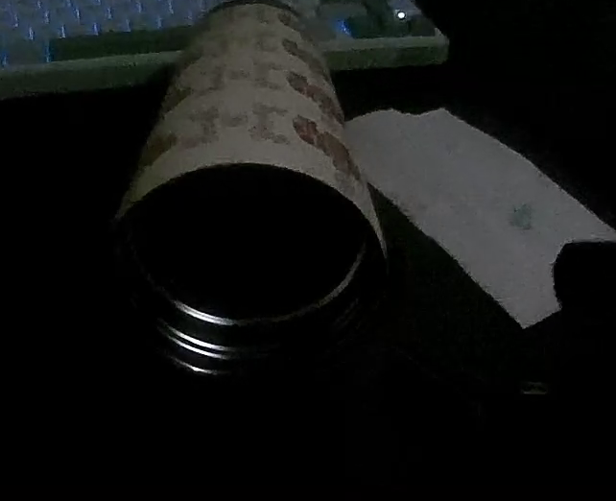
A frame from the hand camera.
- How far is the keyboard located at column 161, row 17 from me, looking through this camera? Tell me briefly. (Use 'unknown' if it's out of view.)
- Estimated at 15.3 inches.
- The spot at column 497, row 298 to the spot at column 504, row 133, how far? Answer in a sentence.
- It's about 5.0 inches.
